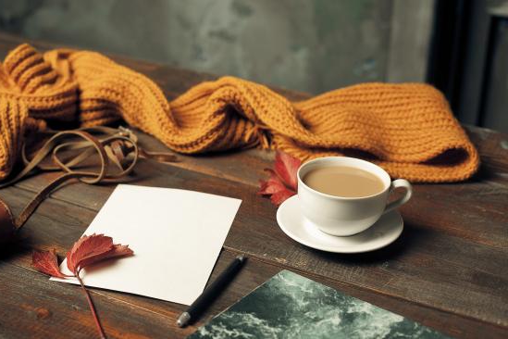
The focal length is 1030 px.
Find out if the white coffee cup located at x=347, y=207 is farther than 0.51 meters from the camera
yep
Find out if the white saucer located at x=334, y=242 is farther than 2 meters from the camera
nope
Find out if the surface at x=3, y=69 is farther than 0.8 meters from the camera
yep
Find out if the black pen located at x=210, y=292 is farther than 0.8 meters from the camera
yep
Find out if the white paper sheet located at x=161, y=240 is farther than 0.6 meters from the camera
yep
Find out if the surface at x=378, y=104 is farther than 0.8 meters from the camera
yep
